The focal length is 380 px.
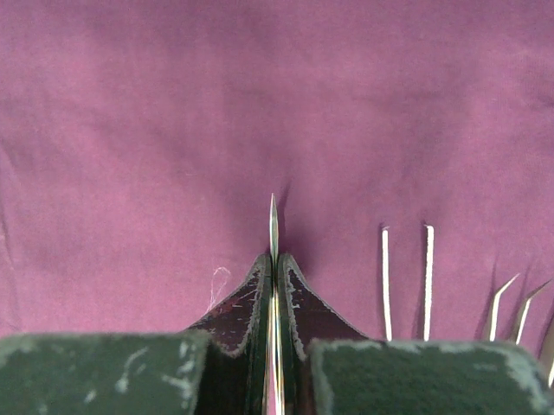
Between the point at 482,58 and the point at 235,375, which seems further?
the point at 482,58

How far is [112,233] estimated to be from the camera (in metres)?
0.150

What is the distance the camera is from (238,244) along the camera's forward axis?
0.148m

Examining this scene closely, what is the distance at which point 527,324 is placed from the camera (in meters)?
0.150

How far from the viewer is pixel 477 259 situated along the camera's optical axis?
143 mm

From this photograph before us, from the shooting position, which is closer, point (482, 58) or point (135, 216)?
point (482, 58)

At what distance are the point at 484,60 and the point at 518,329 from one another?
0.107 meters

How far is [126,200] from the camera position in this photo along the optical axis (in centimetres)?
14.6

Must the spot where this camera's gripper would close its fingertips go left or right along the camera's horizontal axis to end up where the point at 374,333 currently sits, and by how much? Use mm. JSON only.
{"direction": "right", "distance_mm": 41}

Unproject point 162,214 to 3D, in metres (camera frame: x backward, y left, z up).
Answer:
(-0.146, 0.045, -0.003)

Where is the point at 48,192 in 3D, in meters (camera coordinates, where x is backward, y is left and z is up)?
(-0.147, 0.089, 0.006)

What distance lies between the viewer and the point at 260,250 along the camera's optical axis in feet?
0.486

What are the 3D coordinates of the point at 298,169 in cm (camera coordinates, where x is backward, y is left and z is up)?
(-13.8, -0.8, 1.4)

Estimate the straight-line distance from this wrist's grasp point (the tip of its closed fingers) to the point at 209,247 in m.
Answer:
0.027

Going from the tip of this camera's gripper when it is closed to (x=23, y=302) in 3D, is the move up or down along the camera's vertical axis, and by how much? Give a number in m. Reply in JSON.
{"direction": "down", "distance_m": 0.019}

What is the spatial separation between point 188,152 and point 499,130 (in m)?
0.112

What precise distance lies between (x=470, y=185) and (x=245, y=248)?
0.289 ft

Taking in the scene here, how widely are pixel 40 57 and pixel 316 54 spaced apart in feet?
0.318

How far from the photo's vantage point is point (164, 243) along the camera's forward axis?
0.150 meters

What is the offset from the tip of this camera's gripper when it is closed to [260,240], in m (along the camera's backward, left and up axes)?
(0.002, 0.007, 0.008)

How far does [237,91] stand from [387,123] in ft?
0.177

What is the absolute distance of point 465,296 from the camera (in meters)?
0.148

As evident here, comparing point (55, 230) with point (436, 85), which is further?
point (55, 230)

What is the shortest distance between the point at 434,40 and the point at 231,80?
0.228 ft

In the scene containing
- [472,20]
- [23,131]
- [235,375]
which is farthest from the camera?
[23,131]

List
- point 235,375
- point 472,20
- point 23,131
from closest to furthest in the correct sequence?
point 235,375 < point 472,20 < point 23,131

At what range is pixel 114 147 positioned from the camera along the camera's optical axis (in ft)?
0.460
